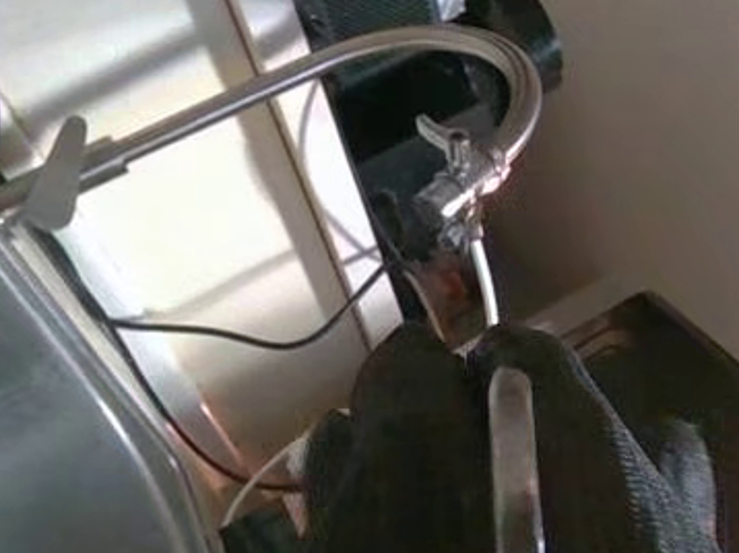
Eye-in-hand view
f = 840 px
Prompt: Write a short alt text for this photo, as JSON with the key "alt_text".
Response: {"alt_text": "Close-up of dark gripper fingers near a curved tube with a metal fitting, with shiny panels and thin black cables behind"}

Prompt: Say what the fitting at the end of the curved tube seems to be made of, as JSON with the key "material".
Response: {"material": "metal"}

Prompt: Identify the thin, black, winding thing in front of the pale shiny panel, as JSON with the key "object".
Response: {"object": "cable"}

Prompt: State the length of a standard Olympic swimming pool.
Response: 50 metres

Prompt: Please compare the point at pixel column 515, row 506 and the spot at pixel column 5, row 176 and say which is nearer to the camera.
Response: the point at pixel column 515, row 506

